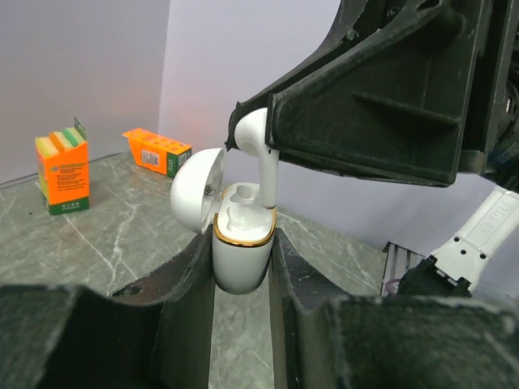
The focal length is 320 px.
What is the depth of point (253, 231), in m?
0.11
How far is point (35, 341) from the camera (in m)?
0.03
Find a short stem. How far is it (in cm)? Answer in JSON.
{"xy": [266, 174], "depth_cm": 10.1}
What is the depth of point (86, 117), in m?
0.73
